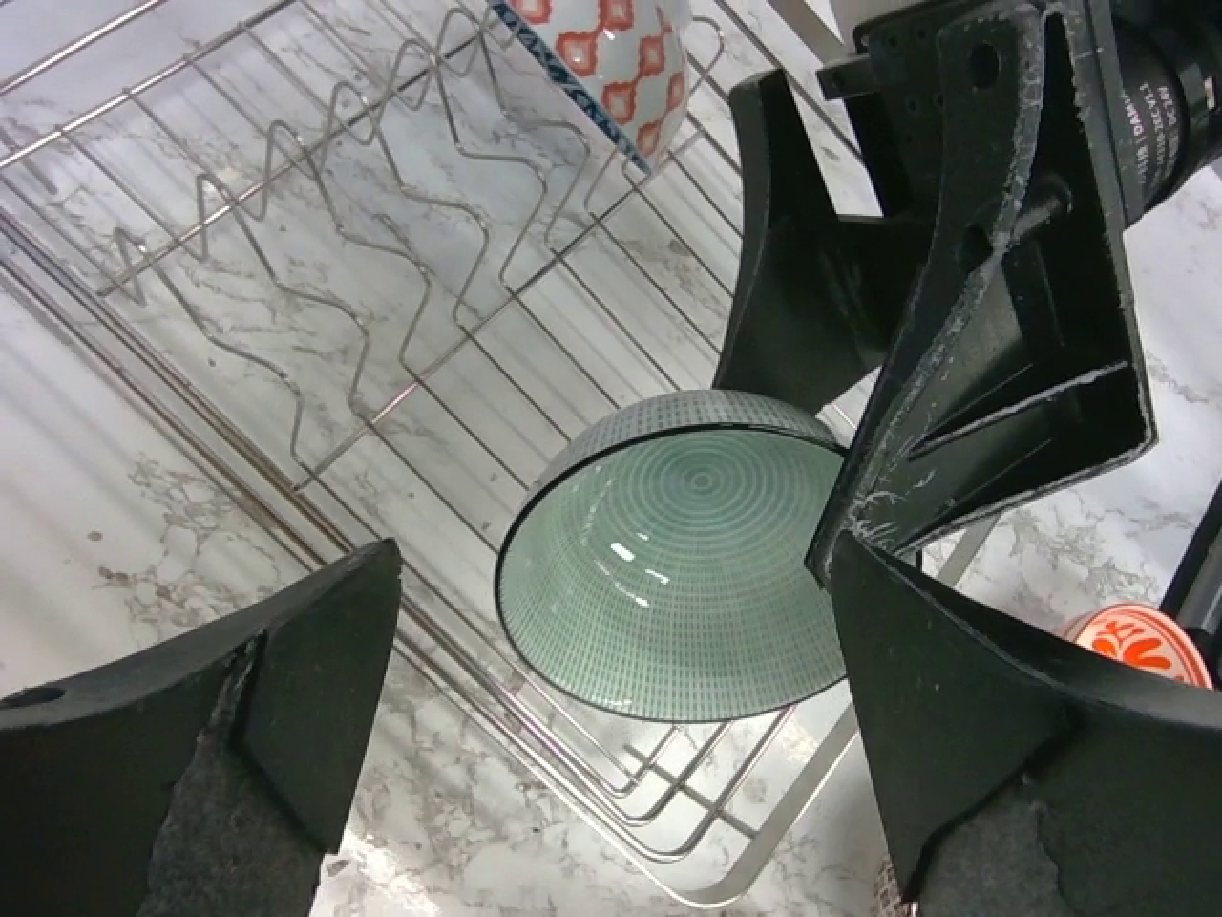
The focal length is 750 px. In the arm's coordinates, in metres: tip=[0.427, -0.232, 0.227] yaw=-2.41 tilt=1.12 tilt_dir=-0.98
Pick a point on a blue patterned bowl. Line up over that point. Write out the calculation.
Blue patterned bowl: at (608, 58)
Going straight down, the gripper lands at: (548, 578)
Error right in the picture ~ 0.021 m
Error up in the picture ~ 0.193 m
Picture right, in the arm's axes = (cos(yaw), sin(yaw)) = (cos(-2.41), sin(-2.41)) = (-0.744, -0.668)
Picture up, in the arm's axes = (-sin(yaw), cos(yaw)) = (0.668, -0.744)
Move = error right * picture right + error up * picture up = 0.021 * (-0.744, -0.668) + 0.193 * (0.668, -0.744) = (0.113, -0.158) m
Target = tip + move = (0.427, -0.232) + (0.113, -0.158) = (0.540, -0.390) m
Length of the move = sqrt(0.113**2 + (-0.158)**2) = 0.194 m
Lined up before the move (within 0.02 m)? 0.194 >= 0.02, so no
